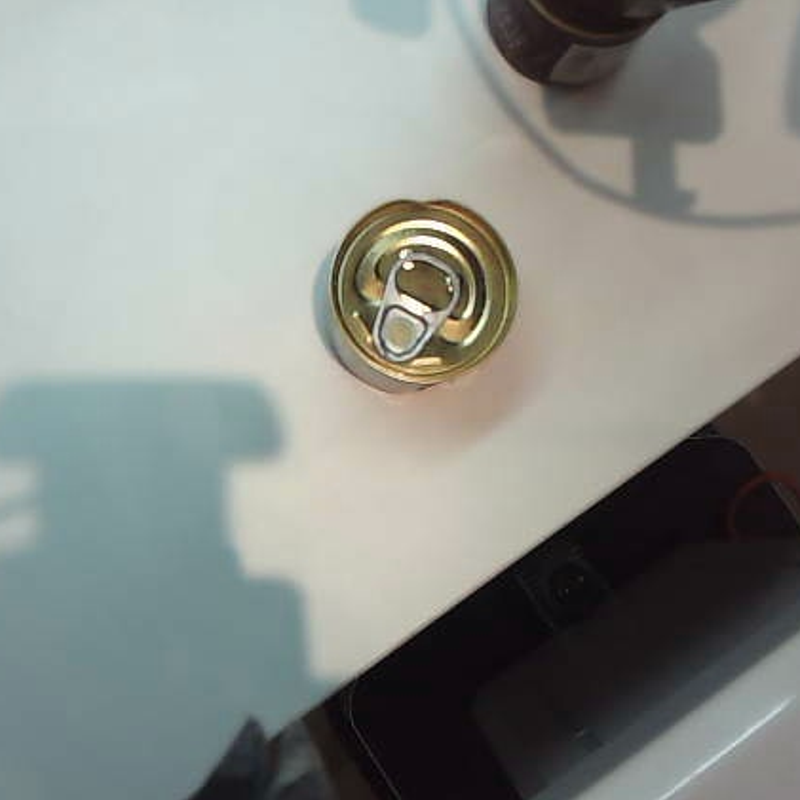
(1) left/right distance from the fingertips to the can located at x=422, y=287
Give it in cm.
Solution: 2.7 cm right, approximately.
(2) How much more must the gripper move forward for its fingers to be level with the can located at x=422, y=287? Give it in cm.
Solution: 17.0 cm in the pointing direction.
